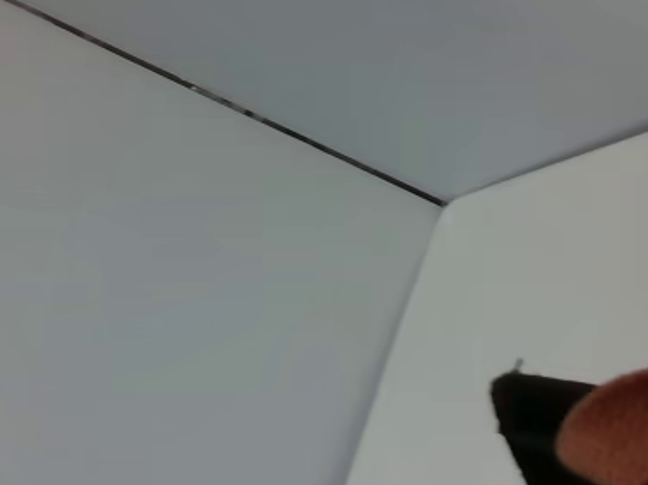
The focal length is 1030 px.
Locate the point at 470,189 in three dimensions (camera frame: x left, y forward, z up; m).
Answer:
(-0.114, 0.813, 0.041)

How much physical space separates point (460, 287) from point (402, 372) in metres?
0.085

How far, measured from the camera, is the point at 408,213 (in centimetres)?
86.3

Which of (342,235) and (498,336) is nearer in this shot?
(498,336)

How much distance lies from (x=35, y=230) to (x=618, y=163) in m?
0.407

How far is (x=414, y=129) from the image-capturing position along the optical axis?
73.6cm

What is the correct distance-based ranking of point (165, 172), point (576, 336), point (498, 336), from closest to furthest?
1. point (576, 336)
2. point (498, 336)
3. point (165, 172)

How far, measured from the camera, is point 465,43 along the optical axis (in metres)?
0.595

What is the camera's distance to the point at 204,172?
2.634 feet

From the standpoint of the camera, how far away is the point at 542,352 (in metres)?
0.631

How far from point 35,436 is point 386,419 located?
0.262 meters

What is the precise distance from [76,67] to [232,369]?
10.15 inches

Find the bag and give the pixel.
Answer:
(571, 480)

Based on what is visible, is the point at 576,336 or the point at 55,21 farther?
the point at 55,21

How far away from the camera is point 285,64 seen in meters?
0.702

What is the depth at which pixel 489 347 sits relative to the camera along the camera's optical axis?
0.694m

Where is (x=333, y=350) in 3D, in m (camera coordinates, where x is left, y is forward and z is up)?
(-0.008, 0.833, -0.087)

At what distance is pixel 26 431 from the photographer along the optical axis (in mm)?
740
